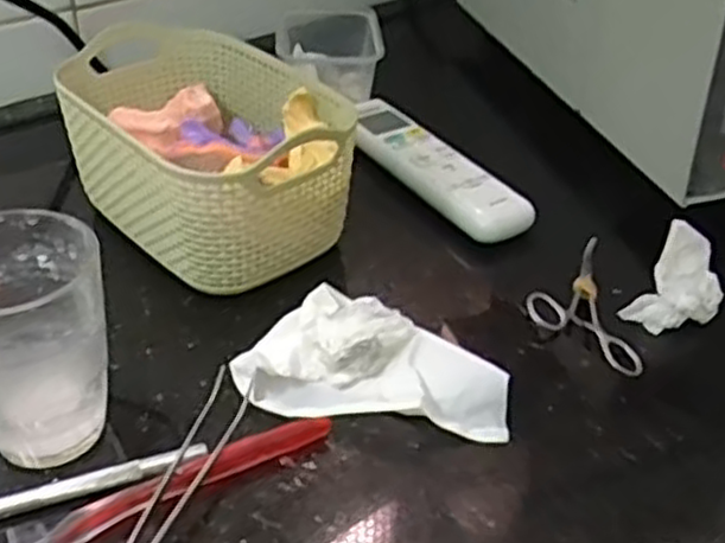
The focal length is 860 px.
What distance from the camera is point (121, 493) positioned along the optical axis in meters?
0.35

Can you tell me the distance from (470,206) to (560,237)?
0.06 metres

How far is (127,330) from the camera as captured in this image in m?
0.44

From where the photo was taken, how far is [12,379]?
0.34 meters

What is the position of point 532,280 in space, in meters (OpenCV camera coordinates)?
(0.102, 0.005, 0.518)

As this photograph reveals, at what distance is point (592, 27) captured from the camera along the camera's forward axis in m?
0.60

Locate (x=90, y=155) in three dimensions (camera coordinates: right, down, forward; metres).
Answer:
(-0.150, -0.064, 0.481)

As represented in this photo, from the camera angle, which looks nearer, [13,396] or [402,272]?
[13,396]

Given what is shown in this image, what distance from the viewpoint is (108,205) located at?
1.625 ft

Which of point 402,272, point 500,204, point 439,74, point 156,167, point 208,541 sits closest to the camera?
point 208,541

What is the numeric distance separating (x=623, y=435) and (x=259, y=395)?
0.552 feet

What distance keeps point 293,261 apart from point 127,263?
94 millimetres

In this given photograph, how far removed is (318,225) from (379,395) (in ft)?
0.36

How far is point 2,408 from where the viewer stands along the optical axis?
34.6 cm

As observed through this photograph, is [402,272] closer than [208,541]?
No

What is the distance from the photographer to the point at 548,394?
16.17 inches

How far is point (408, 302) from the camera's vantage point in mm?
471

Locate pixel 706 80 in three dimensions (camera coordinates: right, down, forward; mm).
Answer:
(198, -111, 492)

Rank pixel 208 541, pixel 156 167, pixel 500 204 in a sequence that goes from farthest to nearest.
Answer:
pixel 500 204 → pixel 156 167 → pixel 208 541

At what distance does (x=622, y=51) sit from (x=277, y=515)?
15.34 inches

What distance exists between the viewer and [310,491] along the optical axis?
36.3 centimetres

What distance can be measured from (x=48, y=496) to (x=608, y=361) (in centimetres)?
27.6
